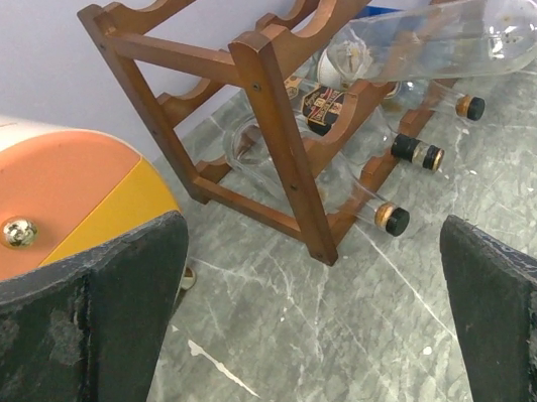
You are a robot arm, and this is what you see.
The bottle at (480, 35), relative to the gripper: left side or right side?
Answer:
right
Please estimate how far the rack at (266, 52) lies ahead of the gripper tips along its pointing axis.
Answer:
16.9 centimeters
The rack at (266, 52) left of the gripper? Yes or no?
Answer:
yes
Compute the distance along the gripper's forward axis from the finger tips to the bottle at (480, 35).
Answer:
21.7 centimeters
